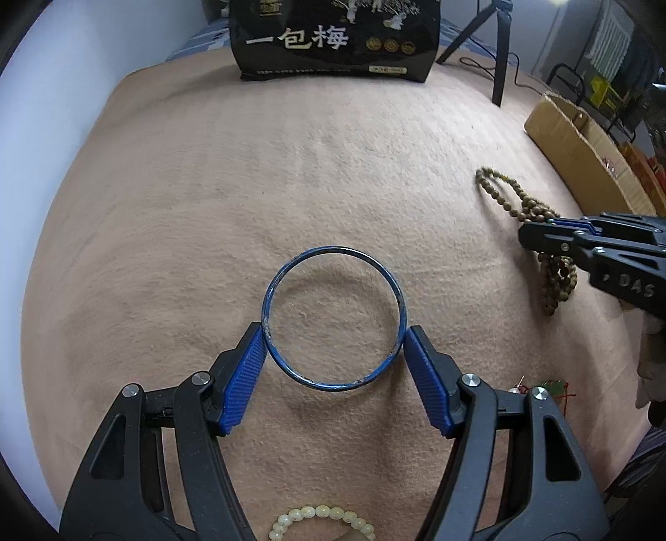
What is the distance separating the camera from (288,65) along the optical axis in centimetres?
22.2

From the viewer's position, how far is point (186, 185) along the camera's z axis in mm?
160

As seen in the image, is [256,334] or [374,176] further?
[374,176]

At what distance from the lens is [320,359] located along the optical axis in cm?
11.9

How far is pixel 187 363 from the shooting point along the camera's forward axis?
11.3cm

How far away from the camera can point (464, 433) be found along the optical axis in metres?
0.052

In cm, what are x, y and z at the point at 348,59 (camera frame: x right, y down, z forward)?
(1.7, -22.7, 22.0)

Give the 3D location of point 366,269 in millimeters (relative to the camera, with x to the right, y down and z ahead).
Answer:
(18, 4, 139)

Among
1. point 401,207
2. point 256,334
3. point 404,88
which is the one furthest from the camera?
point 404,88

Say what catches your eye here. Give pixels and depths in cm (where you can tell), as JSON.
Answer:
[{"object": "pearl-like bead", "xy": [513, 390]}, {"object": "blue bangle", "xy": [333, 318]}, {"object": "tan blanket", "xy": [250, 187], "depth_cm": 16.0}, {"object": "pale bead bracelet", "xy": [323, 514]}]

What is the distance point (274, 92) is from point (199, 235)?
175 mm

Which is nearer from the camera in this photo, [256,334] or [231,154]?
[256,334]

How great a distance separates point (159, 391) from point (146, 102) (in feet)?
1.179

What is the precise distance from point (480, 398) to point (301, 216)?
5.15 inches

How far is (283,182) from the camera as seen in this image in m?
0.162

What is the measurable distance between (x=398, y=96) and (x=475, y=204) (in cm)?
14.8

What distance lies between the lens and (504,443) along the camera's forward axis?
9.7 centimetres

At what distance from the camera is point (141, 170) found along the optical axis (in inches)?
6.60
